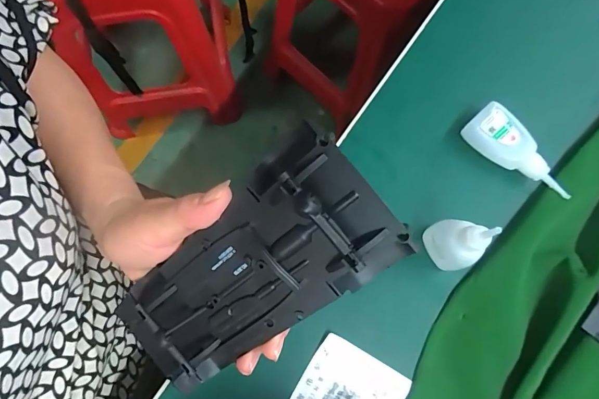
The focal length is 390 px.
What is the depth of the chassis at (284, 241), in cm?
21.2
